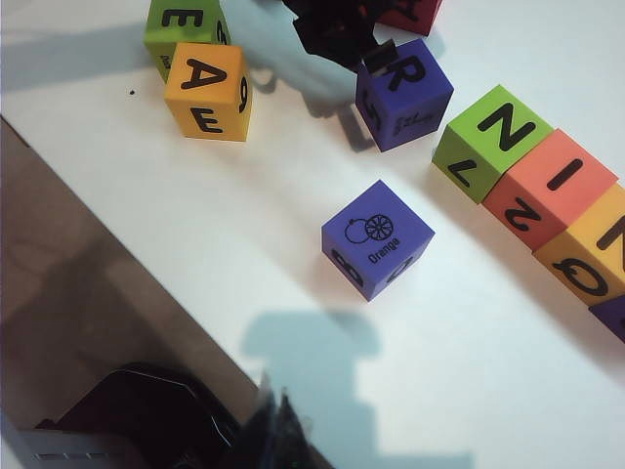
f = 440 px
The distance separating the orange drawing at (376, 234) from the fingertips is 19 centimetres.
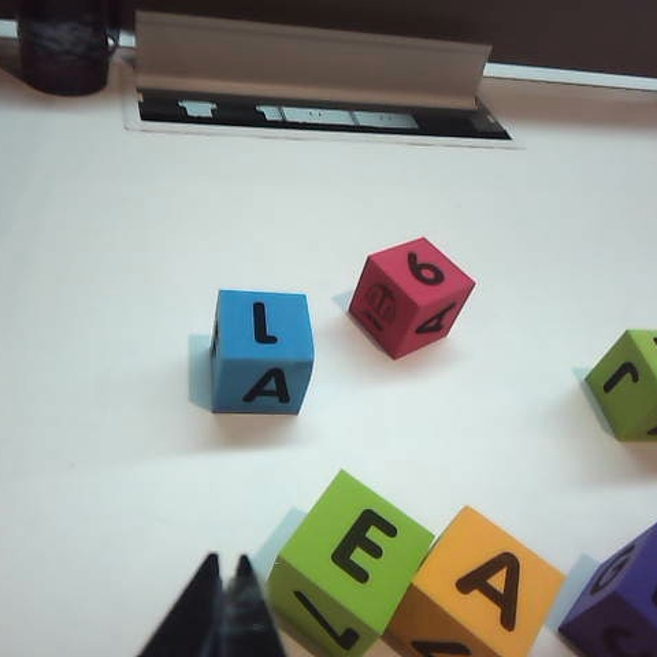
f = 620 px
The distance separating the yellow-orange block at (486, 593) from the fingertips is 19 centimetres.
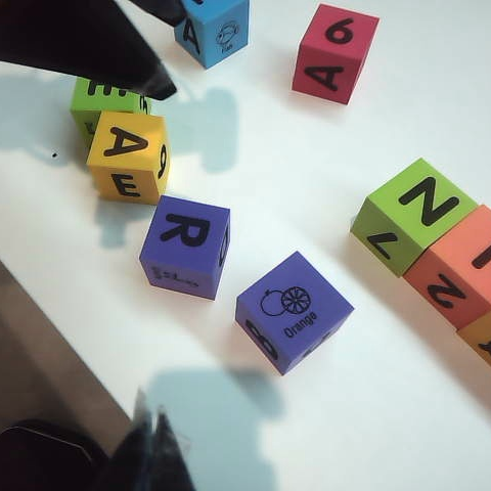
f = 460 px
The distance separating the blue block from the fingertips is 39 centimetres.
